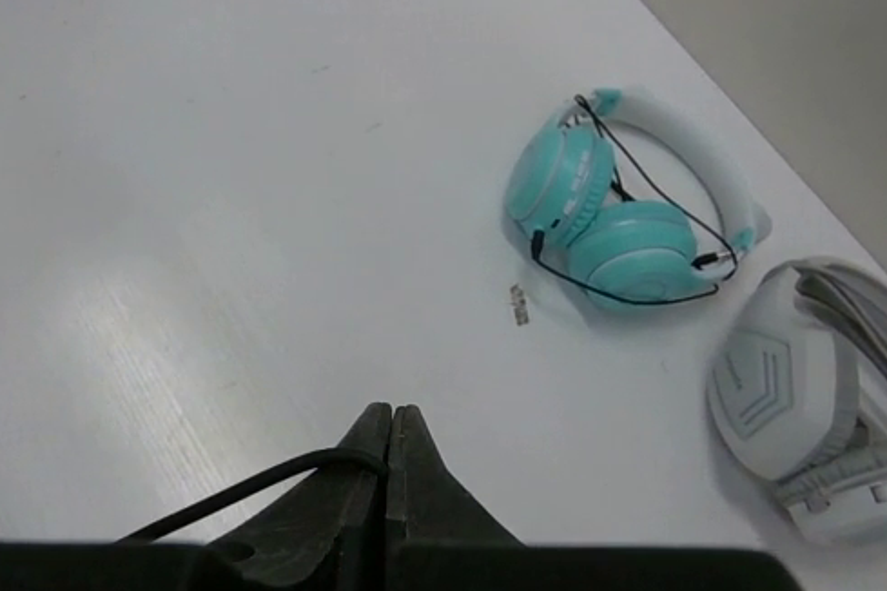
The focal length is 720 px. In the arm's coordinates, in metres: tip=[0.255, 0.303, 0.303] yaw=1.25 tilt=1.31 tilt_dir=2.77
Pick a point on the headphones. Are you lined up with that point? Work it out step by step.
Headphones: pixel (632, 251)
Where the gripper would land if lowered vertically: (304, 571)
Error right in the picture ≈ 0.190 m
Error up in the picture ≈ 0.196 m
Picture right, in the arm's axes = (cos(yaw), sin(yaw)) = (cos(1.25), sin(1.25)) = (0.315, 0.949)
Picture up, in the arm's axes = (-sin(yaw), cos(yaw)) = (-0.949, 0.315)
Move = error right * picture right + error up * picture up = 0.190 * (0.315, 0.949) + 0.196 * (-0.949, 0.315) = (-0.126, 0.242) m
New position = tip + move = (0.255, 0.303) + (-0.126, 0.242) = (0.129, 0.545) m
Distance to move = sqrt((-0.126)^2 + 0.242^2) = 0.273 m
Lined up (within 0.02 m)? 0.273 >= 0.02, so no
